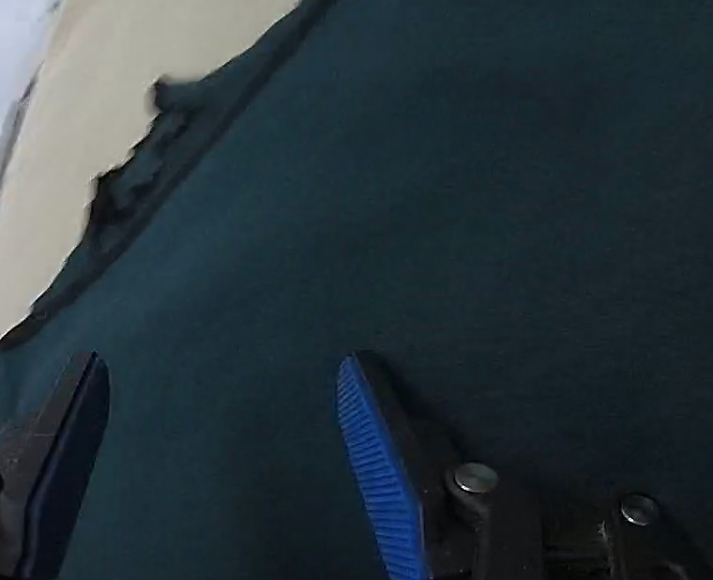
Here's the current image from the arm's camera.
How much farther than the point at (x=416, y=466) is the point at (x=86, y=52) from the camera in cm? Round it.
~30 cm
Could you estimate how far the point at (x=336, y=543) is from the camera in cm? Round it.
~11 cm
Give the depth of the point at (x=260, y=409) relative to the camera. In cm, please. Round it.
~13 cm
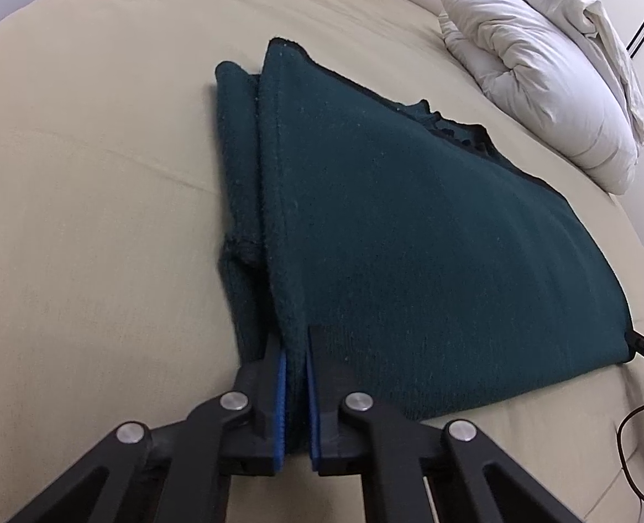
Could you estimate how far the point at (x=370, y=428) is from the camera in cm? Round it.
~7 cm
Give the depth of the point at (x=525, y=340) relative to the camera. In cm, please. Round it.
~18 cm
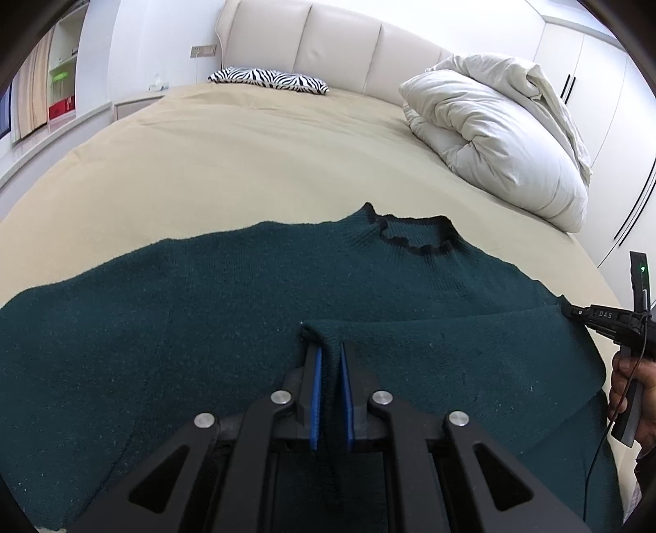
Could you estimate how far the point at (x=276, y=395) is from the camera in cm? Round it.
~8 cm
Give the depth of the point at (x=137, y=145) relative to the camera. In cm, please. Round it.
~23 cm
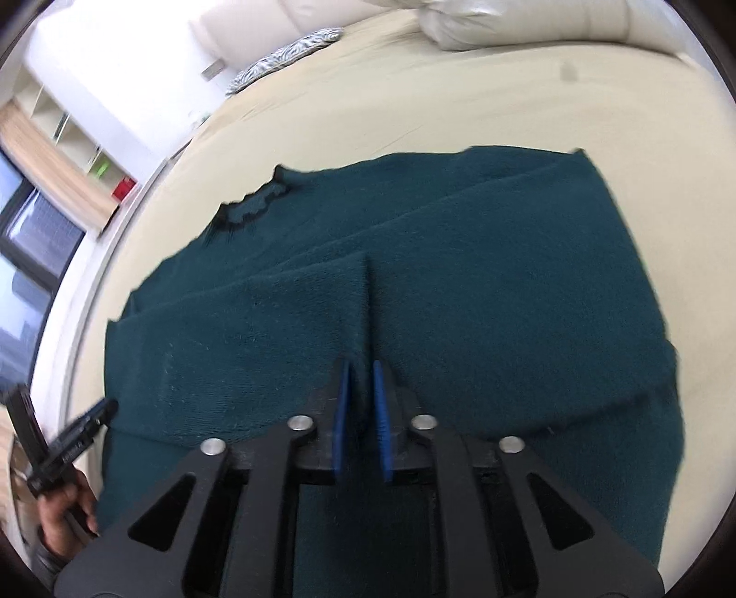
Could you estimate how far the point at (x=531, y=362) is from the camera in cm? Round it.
~10 cm
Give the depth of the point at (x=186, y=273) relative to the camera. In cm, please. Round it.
~25 cm
